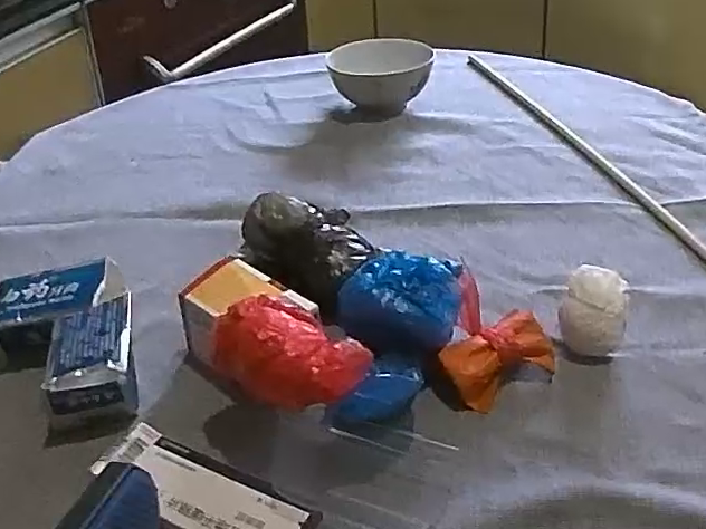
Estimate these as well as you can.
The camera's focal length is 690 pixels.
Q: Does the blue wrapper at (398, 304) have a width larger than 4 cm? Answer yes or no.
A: yes
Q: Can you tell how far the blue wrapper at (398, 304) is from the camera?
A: From the lens, the blue wrapper at (398, 304) is about 38.2 cm away.
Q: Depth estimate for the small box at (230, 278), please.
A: From the viewpoint of this photo, the small box at (230, 278) is 41.2 cm away.
